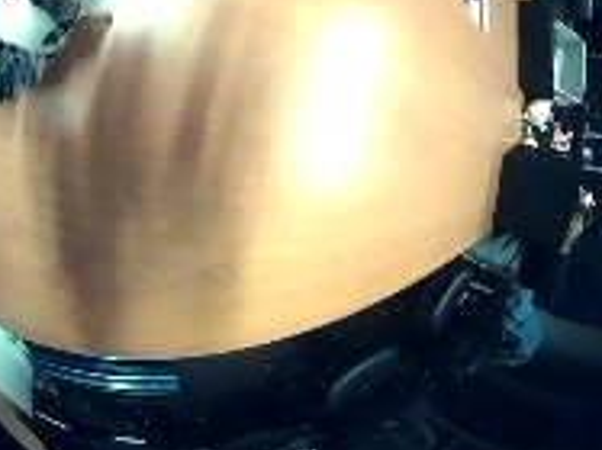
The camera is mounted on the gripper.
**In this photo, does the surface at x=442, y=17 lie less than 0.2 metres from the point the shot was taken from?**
No

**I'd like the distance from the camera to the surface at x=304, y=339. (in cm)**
Maybe 171.5 centimetres.

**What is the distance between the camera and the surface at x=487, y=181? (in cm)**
Approximately 61.3 centimetres.

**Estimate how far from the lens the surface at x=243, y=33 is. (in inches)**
Maybe 6.4 inches.

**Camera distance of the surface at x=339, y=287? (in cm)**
Approximately 37.8 centimetres.

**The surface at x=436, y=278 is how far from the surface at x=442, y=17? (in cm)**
I'd say 229.0 centimetres.

